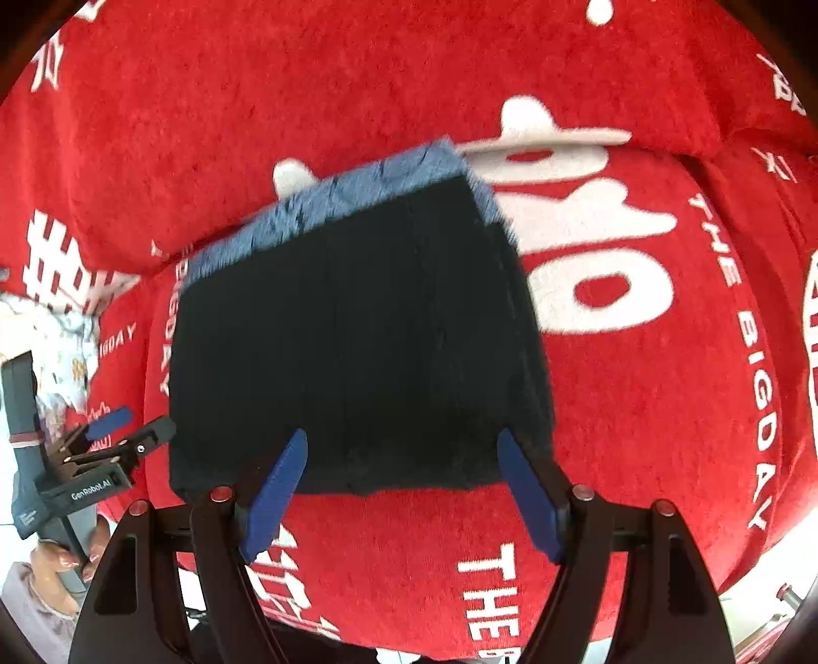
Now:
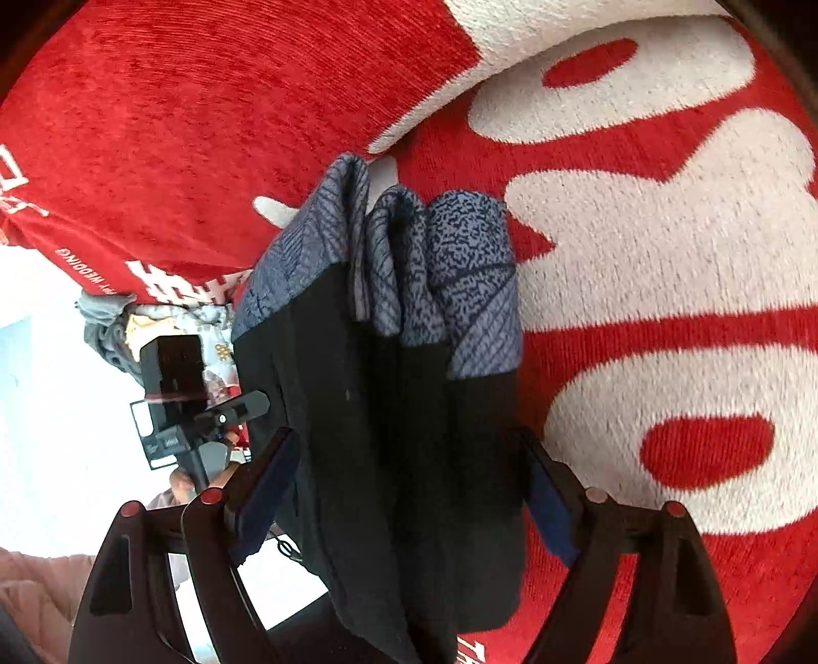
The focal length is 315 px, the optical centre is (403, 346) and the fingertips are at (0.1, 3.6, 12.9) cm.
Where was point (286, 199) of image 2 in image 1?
[319, 169]
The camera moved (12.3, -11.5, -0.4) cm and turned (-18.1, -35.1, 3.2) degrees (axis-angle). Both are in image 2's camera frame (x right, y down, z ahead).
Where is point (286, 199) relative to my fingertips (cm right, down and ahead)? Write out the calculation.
In image 1: (319, 169)
Lens distortion: large, but it mostly cancels out here
Without the rotation = (319, 169) rotated by (18.1, 35.1, -3.2) degrees = (508, -3)
Shift in x = 508 - 286 = 222 px
Pixels from centre = 508 - 403 = 105 px
Depth = (focal length × move right - pixels from centre × move ahead) / shift = (315 × 12.3 - 105 × (-0.4)) / 222 = (3874.5 - (-42)) / 222 = 3916.5 / 222 = 17.6 cm
Right of the camera ≈ -7.5 cm
Down from the camera ≈ -9.4 cm
From the fingertips = (right, down, depth) - fingertips = (-7.5, -9.4, 17.6) - (0.1, 3.6, 12.9) = (-7.6, -13.0, 4.7) cm
Would closing now pinch that exact spot? no
